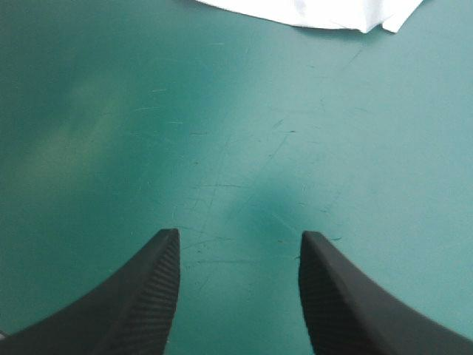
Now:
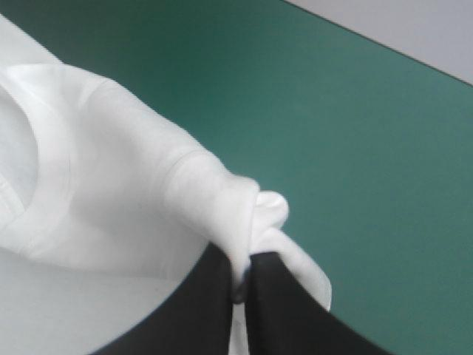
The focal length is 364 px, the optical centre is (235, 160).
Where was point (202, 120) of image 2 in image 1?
out of view
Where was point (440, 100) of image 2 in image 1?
out of view
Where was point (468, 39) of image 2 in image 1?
out of view
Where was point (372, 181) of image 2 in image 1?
out of view
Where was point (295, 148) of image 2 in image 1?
out of view
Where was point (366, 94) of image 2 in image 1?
out of view
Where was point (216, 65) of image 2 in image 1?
out of view
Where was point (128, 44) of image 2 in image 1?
out of view
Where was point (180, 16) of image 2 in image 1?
out of view
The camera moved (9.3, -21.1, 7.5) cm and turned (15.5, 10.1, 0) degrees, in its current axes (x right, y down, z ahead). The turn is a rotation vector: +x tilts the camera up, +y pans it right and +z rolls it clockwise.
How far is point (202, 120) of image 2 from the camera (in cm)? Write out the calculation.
Match in image 1: out of view, so can't triangulate
Estimated depth ≈ 33.9 cm
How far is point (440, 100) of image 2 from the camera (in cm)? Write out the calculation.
Match in image 1: out of view, so can't triangulate
Estimated depth ≈ 36.4 cm
